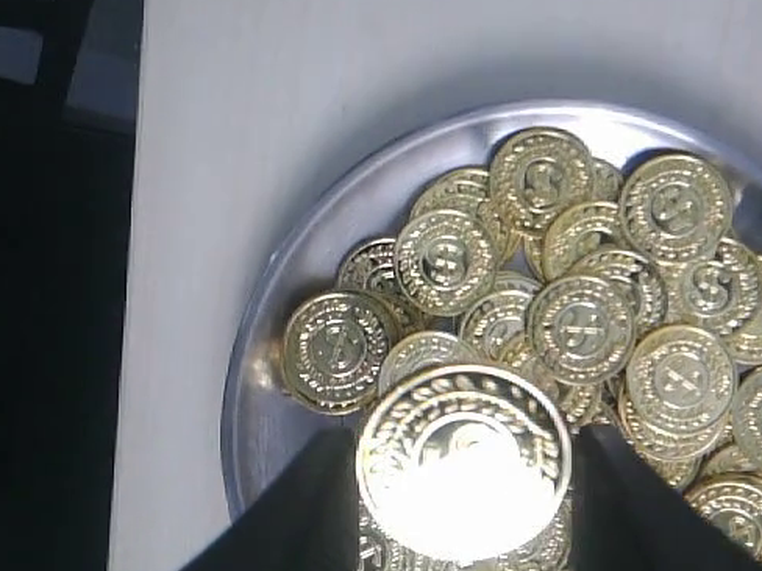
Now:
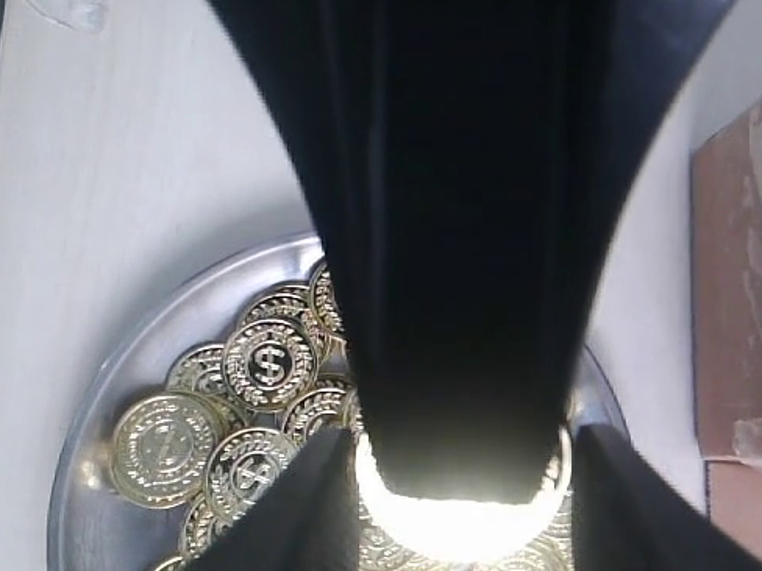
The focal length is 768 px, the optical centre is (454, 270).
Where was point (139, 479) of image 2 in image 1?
[312, 383]
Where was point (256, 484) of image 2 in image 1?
[435, 394]
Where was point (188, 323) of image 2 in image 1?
[357, 215]
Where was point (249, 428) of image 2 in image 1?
[424, 332]
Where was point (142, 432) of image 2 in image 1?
[313, 333]
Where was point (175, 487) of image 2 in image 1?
[348, 393]
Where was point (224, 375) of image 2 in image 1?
[396, 272]
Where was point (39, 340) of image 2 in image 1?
[207, 232]
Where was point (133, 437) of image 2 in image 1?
[304, 338]
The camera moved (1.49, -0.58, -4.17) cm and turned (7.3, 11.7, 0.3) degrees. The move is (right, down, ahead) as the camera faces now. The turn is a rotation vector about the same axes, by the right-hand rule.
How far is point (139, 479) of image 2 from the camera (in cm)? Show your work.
In image 1: (312, 383)
Lens distortion: small
Corrected for the turn = (312, 383) rotated by (-7.3, -11.7, -0.3) degrees = (135, 498)
Parallax in y = 498 - 479 = 19 px
Pixels from centre = 498 - 270 = 228 px
Depth = (focal length * move down - pixels from centre * move ahead) / parallax = (768 * (-0.58) - 228 * (-4.17)) / 19 = (-445.44 - (-950.76)) / 19 = 505.32 / 19 = 26.6 cm
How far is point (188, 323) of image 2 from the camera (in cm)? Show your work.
In image 1: (357, 215)
Lens distortion: small
Corrected for the turn = (357, 215) rotated by (-7.3, -11.7, -0.3) degrees = (191, 314)
Parallax in y = 314 - 323 = -9 px, too small to triangulate
Depth ~ 27.8 cm
